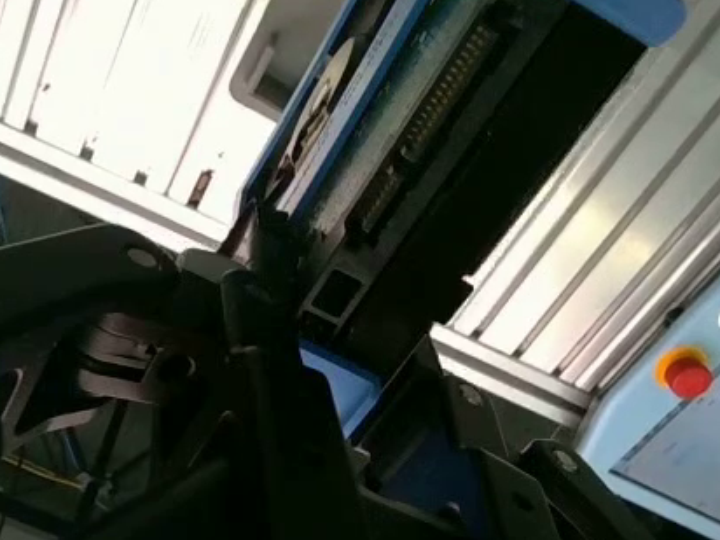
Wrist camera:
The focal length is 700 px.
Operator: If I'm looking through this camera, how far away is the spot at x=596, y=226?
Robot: 52.1 cm
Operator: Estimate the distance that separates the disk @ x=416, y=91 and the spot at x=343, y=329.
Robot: 4.2 cm
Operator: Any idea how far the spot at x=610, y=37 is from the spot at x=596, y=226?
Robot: 43.6 cm
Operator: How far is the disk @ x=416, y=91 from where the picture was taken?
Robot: 11.8 cm
